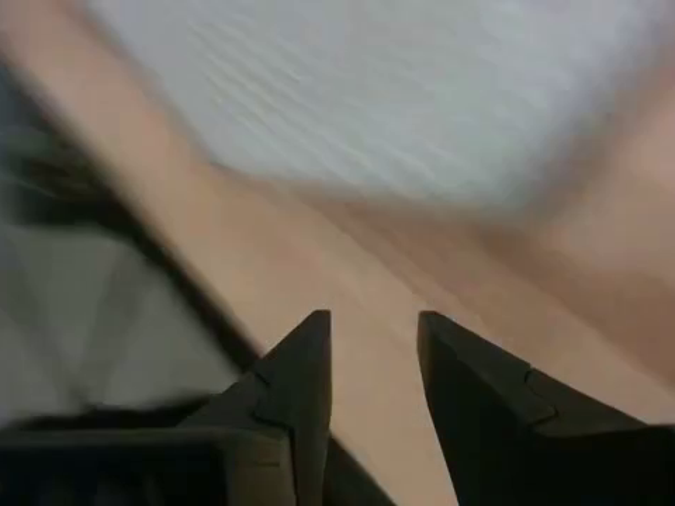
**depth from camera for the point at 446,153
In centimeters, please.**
15.7

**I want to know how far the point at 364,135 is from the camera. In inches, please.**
6.9

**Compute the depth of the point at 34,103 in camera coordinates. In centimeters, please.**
35.7

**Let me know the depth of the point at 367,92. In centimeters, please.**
17.5

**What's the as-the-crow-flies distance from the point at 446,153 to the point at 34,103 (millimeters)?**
350

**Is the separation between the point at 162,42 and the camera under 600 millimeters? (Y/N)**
Y

